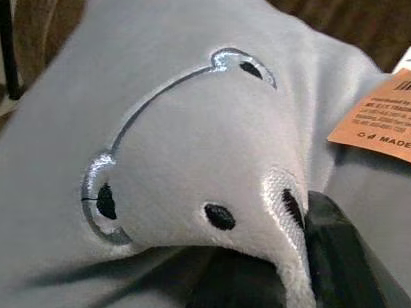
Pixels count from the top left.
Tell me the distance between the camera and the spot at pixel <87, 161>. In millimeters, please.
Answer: ~79 mm
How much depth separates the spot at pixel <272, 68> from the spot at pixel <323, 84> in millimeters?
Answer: ~31 mm
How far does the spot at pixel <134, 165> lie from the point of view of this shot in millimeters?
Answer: ~72 mm
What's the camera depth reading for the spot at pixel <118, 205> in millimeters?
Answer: ~75 mm
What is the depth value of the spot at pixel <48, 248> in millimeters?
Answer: ~87 mm
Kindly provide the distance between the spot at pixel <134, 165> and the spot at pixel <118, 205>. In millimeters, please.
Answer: ~9 mm
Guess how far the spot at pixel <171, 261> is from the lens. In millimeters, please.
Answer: ~79 mm
